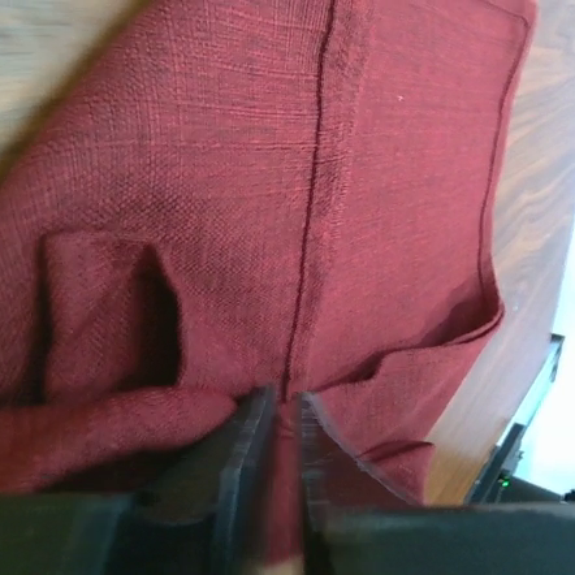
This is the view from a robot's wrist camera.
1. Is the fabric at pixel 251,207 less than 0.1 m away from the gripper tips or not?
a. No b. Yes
b
